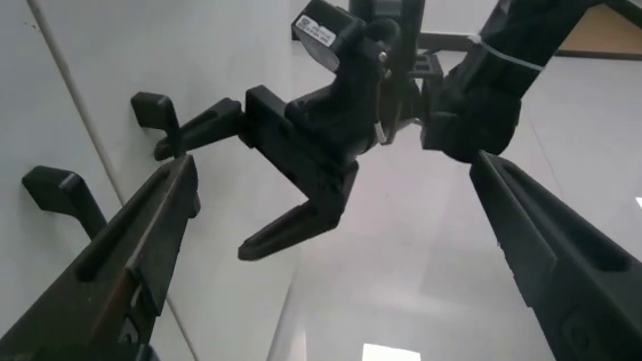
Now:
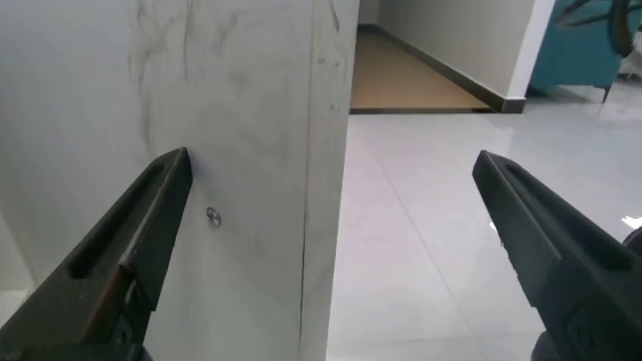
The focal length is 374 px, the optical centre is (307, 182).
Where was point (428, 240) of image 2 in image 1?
[569, 184]
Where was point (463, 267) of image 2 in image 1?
[602, 214]
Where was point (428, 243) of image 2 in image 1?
[568, 187]
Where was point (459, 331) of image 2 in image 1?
hidden
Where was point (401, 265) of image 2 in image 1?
hidden
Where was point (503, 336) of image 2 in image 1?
hidden
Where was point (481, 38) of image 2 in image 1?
out of view
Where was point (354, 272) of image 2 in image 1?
hidden
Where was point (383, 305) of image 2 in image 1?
hidden
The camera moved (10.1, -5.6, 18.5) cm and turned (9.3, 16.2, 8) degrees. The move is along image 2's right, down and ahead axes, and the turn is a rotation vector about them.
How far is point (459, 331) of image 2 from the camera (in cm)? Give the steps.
Same point in image 1: hidden, so can't triangulate
Depth by eye ≈ 84.5 cm
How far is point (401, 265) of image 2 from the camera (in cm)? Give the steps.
Same point in image 1: hidden, so can't triangulate
Depth by eye ≈ 101.0 cm
